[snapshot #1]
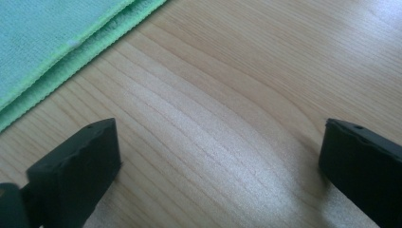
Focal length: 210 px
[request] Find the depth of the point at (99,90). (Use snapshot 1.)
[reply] 11.4 centimeters
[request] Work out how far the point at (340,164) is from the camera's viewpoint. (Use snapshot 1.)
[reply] 7.6 centimeters
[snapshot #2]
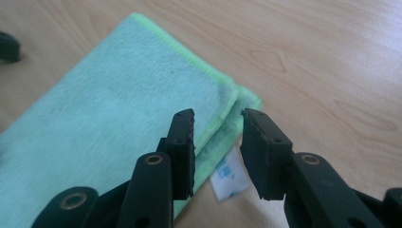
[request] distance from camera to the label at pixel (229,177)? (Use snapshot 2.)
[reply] 12.0 centimeters
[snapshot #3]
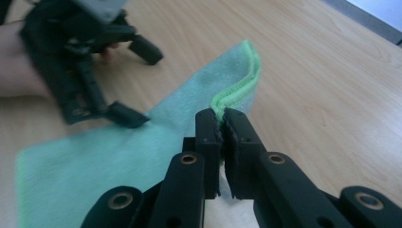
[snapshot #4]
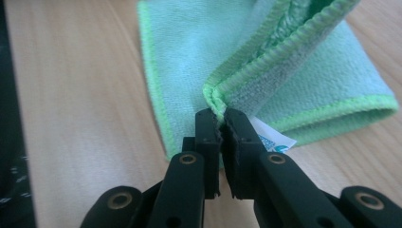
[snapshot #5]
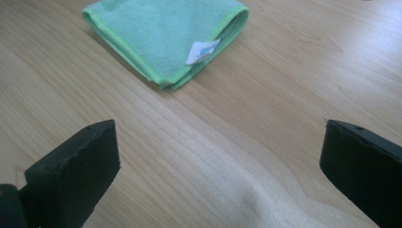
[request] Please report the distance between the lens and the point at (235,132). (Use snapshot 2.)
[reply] 11.0 centimeters
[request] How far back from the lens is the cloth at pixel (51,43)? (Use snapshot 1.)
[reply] 12.6 centimeters
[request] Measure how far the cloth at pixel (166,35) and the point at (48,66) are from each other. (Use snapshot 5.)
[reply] 11.9 centimeters
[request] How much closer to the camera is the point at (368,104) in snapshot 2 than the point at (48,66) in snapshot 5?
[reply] 6.8 centimeters
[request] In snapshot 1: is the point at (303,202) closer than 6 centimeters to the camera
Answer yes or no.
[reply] No
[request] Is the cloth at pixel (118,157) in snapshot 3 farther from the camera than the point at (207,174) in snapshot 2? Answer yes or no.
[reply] Yes
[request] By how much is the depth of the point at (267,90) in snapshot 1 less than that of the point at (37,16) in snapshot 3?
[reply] 4.0 centimeters
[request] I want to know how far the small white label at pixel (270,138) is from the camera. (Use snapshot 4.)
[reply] 9.6 centimeters
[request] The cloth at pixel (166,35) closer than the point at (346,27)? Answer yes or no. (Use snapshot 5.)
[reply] Yes
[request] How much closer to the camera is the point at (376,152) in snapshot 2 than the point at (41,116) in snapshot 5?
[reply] 5.4 centimeters
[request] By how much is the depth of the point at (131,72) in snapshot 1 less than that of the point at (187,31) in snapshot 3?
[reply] 20.3 centimeters
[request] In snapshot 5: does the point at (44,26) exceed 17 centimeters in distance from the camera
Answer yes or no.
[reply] Yes
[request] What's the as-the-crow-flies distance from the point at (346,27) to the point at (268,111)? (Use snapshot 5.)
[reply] 15.9 centimeters
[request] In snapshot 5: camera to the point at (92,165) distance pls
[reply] 6.8 centimeters
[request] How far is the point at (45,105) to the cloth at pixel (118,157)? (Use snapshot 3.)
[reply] 11.7 centimeters
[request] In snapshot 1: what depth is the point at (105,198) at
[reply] 9.0 centimeters
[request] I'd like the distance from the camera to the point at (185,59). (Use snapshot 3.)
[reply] 28.8 centimeters
